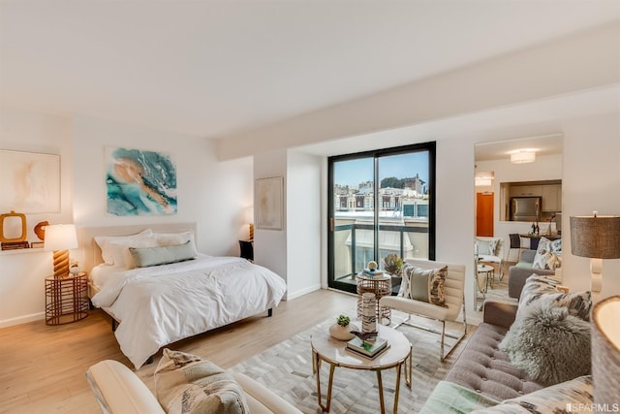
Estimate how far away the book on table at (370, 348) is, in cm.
205.3
